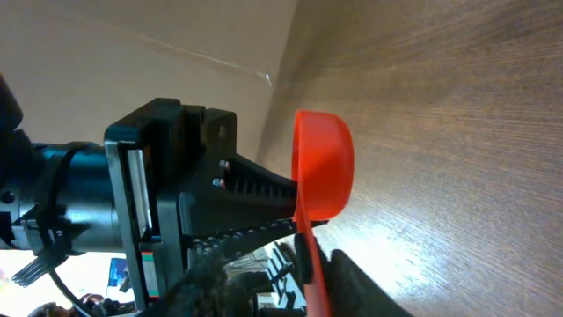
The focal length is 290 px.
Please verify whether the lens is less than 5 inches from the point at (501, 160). No.
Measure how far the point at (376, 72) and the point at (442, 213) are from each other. About 8.1 inches.
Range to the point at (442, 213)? About 9.4 inches.
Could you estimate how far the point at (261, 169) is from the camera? About 6.5 inches.
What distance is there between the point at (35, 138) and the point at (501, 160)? About 36.7 inches.
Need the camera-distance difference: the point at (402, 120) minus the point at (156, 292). About 6.7 inches.
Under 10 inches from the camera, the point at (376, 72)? No.
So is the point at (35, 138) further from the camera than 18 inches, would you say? Yes.
